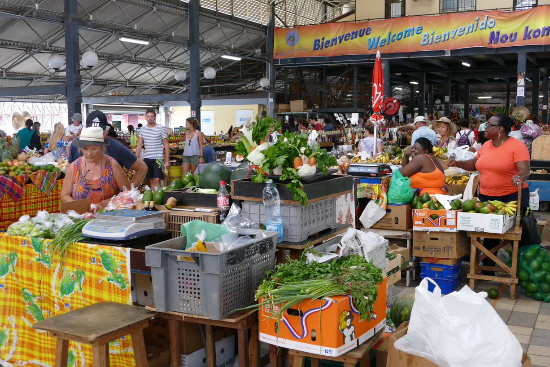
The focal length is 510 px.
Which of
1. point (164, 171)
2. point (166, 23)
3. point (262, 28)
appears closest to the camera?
point (164, 171)

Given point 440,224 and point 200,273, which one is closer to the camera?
point 200,273

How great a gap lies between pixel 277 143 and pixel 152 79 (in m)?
22.7

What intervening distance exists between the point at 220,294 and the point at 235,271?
0.16 metres

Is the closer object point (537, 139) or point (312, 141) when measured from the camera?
point (312, 141)

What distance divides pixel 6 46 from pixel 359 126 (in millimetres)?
11282

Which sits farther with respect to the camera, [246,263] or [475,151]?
[475,151]

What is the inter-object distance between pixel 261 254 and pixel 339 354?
724 millimetres

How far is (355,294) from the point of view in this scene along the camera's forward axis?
2553 millimetres

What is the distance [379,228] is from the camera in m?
5.68

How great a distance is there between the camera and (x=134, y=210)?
11.4 feet

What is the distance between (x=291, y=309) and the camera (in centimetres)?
264

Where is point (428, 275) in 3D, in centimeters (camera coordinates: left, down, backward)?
(-160, 96, -533)

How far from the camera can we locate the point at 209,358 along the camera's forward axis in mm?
3012

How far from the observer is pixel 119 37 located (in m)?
14.6

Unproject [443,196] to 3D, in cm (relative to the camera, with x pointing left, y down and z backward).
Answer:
(-177, 13, -538)

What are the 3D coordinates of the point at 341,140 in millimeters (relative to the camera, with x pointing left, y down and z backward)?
(-1682, -1076, -12922)

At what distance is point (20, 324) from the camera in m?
3.60

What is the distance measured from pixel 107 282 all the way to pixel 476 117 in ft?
70.2

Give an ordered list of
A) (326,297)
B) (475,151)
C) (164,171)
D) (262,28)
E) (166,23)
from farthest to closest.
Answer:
(262,28), (166,23), (164,171), (475,151), (326,297)

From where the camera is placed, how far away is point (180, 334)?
121 inches

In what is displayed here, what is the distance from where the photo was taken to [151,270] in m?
2.79

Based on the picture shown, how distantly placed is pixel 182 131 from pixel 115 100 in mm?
7248
